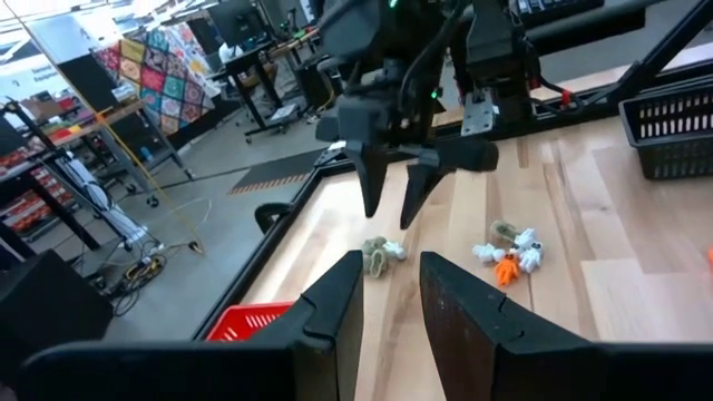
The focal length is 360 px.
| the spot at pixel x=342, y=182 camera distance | 0.66 m |
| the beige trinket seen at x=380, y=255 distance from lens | 0.43 m |
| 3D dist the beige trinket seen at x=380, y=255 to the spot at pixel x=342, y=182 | 0.26 m |
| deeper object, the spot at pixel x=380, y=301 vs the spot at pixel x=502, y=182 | The spot at pixel x=502, y=182 |
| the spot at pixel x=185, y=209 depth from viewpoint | 3.49 m |
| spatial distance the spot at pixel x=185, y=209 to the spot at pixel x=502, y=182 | 3.55 m |
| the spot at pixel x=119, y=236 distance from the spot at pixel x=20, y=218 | 1.81 m |
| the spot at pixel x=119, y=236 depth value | 3.21 m |
